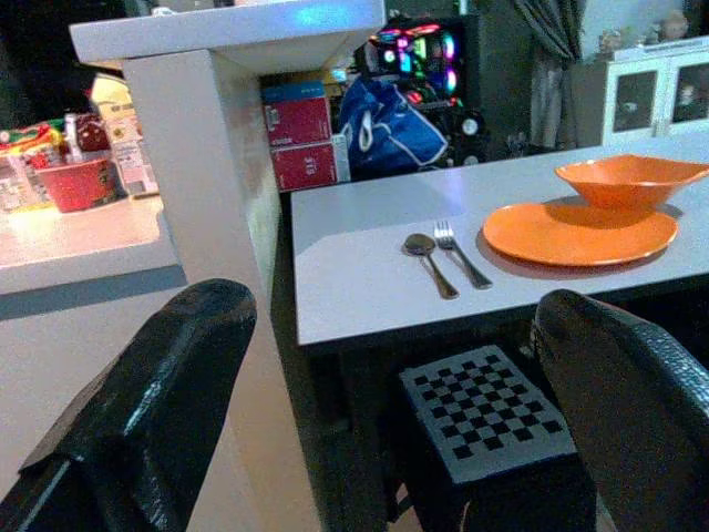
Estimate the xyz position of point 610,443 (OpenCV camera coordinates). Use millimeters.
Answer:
(44, 31, 77)

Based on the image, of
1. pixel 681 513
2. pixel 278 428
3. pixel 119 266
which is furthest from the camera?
pixel 278 428

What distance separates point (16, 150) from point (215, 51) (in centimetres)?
64.4

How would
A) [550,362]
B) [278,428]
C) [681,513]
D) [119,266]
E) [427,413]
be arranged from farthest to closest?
[427,413] > [278,428] > [119,266] > [550,362] > [681,513]

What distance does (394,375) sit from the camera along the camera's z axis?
1134 millimetres

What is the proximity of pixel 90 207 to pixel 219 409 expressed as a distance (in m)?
0.877

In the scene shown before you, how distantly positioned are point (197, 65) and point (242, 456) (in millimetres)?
543

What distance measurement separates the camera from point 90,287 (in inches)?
21.80

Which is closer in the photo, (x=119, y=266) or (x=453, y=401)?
(x=119, y=266)

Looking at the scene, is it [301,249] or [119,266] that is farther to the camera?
[301,249]

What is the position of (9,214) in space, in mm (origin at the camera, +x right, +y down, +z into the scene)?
(-702, -107, 898)

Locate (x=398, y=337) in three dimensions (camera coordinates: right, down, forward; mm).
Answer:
(39, 68, 433)

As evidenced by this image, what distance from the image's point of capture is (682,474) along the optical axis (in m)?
0.061

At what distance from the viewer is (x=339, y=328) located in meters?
0.443

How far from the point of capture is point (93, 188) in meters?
0.812

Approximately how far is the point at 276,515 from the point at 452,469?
0.333 m

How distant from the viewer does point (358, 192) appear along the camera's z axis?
3.166 ft

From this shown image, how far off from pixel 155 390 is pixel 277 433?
2.151 feet

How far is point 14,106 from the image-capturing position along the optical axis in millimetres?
1006

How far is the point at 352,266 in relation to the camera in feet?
1.911

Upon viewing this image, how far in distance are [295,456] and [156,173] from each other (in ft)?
1.506

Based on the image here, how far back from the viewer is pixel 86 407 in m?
0.061

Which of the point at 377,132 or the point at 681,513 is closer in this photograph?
the point at 681,513
